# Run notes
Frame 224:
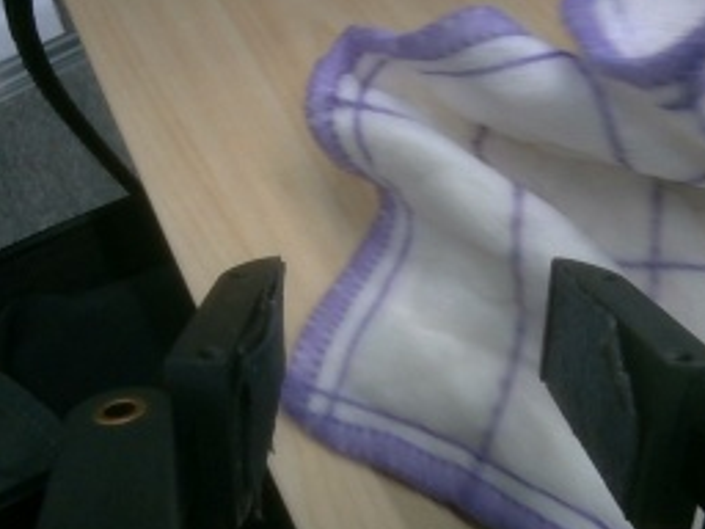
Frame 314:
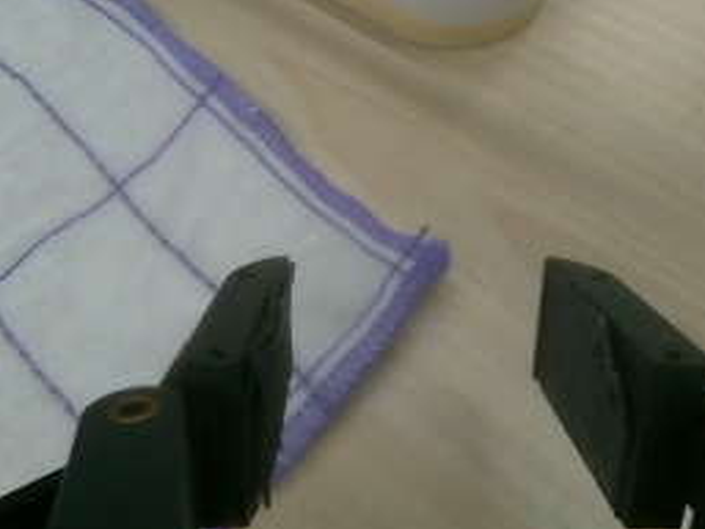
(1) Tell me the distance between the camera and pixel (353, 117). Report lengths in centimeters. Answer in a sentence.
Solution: Pixel (353, 117) is at a depth of 18.2 centimetres.
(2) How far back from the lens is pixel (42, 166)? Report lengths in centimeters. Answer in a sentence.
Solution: Pixel (42, 166) sits 18.0 centimetres from the camera.
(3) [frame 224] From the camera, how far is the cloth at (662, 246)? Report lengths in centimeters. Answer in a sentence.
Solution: The z-distance from the camera to the cloth at (662, 246) is 13.6 centimetres.
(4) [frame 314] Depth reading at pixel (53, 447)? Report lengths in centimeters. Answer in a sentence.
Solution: As far as I can tell, pixel (53, 447) is 14.5 centimetres from the camera.
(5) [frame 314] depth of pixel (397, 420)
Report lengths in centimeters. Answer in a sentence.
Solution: Seen from the camera, pixel (397, 420) lies at a depth of 14.4 centimetres.
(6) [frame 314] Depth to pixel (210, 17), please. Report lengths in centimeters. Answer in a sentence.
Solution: The depth at pixel (210, 17) is 20.2 centimetres.
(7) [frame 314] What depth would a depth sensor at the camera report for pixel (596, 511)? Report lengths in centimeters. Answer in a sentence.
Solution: In camera coordinates, pixel (596, 511) has a depth of 13.4 centimetres.
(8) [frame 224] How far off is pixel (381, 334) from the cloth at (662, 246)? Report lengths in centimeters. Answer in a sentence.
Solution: The vector from the cloth at (662, 246) to pixel (381, 334) has a length of 6.8 centimetres.
